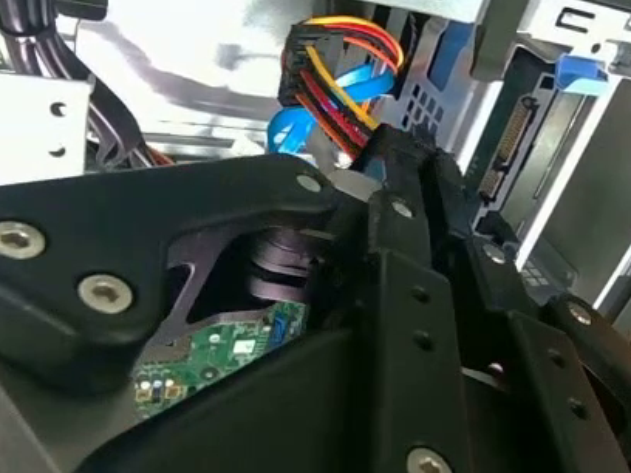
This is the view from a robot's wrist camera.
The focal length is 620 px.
Prompt: I need to know which is nearer the camera, the spot at pixel <545, 238> or the spot at pixel <492, 249>.
Response: the spot at pixel <492, 249>

Prompt: How far does the camera sit from the spot at pixel <416, 78>?
Response: 229 millimetres

Prompt: How distant is the spot at pixel <545, 238> from the spot at pixel <477, 231>?
Response: 181 millimetres

